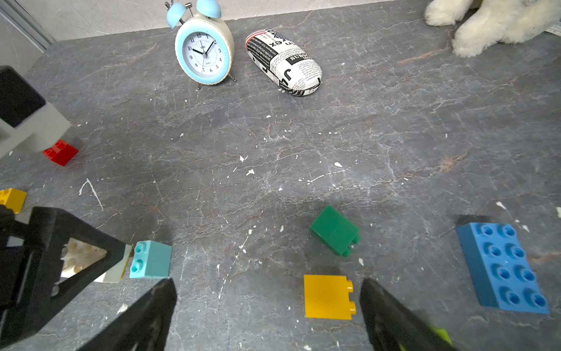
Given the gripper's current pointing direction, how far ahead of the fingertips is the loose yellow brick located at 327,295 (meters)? 0.050 m
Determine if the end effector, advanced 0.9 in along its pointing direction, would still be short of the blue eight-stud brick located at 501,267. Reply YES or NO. YES
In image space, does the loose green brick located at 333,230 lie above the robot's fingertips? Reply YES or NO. YES
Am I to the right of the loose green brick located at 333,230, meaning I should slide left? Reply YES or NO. NO
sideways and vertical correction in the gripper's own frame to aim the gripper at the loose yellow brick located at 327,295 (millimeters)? 51 mm right, 80 mm down
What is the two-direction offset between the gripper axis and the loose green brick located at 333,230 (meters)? 0.063 m right, 0.047 m down
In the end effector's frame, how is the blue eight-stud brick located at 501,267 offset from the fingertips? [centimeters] 18.6 cm right, 4.5 cm down, 5.0 cm forward
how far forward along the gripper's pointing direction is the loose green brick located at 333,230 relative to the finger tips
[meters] 0.092 m
